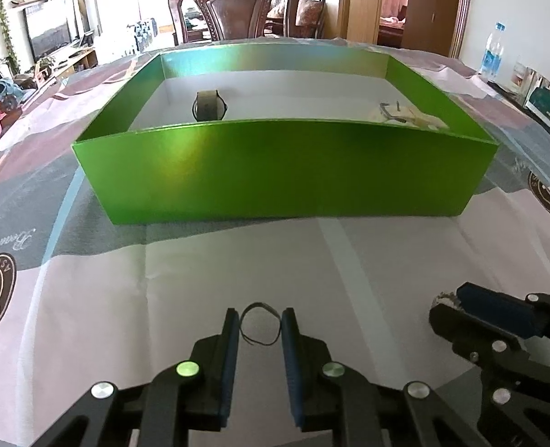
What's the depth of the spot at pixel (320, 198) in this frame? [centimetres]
About 17.6 cm.

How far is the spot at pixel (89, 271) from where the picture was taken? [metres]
Somewhere near 0.153 m.

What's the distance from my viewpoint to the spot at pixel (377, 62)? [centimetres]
The spot at pixel (377, 62) sits about 28.4 cm away.

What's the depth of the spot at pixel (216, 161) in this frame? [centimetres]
14.8 cm from the camera.

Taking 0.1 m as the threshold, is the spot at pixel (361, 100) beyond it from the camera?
Yes

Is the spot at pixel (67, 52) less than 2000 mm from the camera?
No

